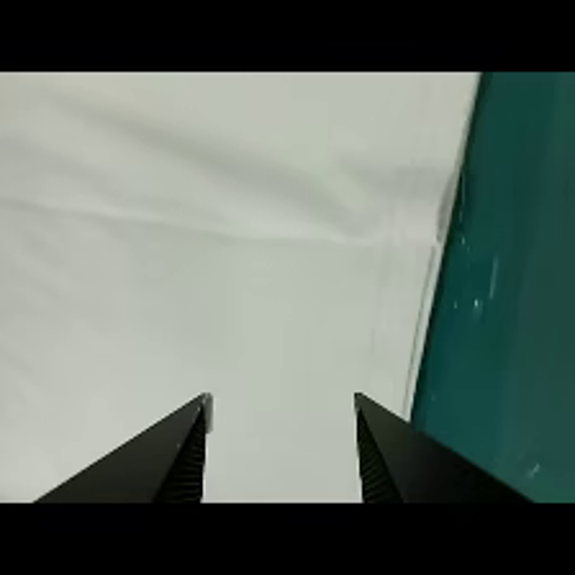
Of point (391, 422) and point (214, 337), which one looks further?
point (214, 337)

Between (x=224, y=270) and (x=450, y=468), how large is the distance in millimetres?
217

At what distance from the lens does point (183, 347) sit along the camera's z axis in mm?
336

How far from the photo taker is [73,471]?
376 mm

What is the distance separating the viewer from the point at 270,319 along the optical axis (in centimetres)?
31.9

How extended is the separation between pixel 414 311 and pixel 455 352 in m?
0.03

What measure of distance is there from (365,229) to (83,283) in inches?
6.36

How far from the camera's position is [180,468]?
0.14 metres

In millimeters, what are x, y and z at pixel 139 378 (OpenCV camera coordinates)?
(-65, 35, 347)

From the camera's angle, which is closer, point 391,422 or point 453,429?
point 391,422

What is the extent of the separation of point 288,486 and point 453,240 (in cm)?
16.7

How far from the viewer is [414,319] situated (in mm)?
303

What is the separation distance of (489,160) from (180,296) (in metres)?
0.17

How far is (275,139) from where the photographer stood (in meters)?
0.30

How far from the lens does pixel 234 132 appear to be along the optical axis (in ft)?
0.98

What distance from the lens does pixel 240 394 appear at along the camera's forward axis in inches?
13.23

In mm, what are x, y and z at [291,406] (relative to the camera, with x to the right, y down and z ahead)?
(23, 49, 331)

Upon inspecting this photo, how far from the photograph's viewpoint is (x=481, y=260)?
28.7 centimetres

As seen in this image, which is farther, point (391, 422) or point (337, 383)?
point (337, 383)

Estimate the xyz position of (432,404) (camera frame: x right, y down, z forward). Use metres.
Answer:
(0.097, 0.045, 0.314)

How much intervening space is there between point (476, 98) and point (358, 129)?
0.05 metres
